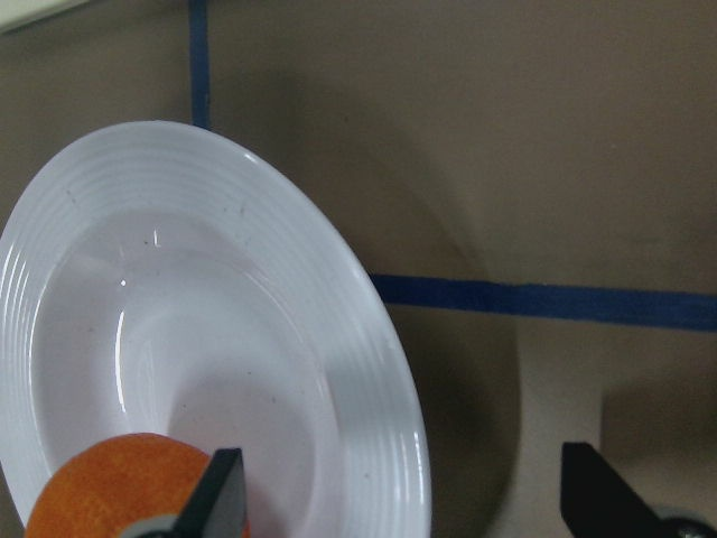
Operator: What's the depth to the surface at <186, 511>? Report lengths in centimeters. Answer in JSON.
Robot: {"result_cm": 11.3}
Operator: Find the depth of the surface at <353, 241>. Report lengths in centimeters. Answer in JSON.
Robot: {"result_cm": 18.1}
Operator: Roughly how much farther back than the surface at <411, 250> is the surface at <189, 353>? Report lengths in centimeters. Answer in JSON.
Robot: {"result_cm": 4.5}
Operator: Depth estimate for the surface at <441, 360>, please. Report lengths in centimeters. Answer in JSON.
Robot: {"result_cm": 17.0}
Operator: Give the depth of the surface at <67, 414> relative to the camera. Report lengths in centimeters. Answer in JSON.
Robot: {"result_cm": 24.1}
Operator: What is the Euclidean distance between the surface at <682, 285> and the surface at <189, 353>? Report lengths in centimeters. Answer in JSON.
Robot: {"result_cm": 17.7}
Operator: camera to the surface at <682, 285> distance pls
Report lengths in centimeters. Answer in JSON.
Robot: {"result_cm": 13.6}
